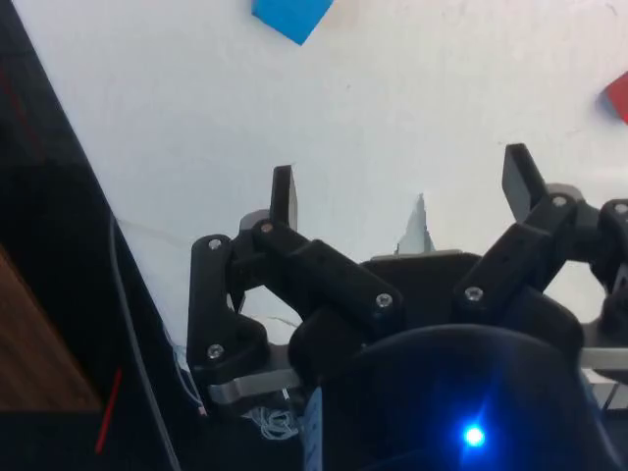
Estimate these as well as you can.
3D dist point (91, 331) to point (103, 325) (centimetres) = 3
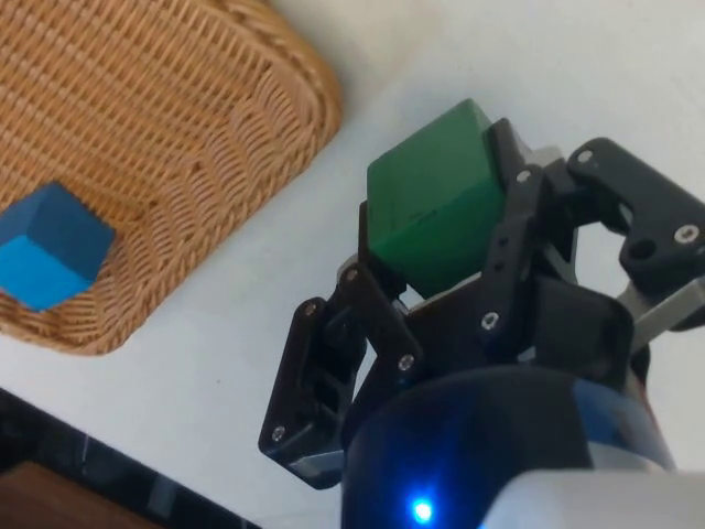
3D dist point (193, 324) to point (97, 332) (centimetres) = 8
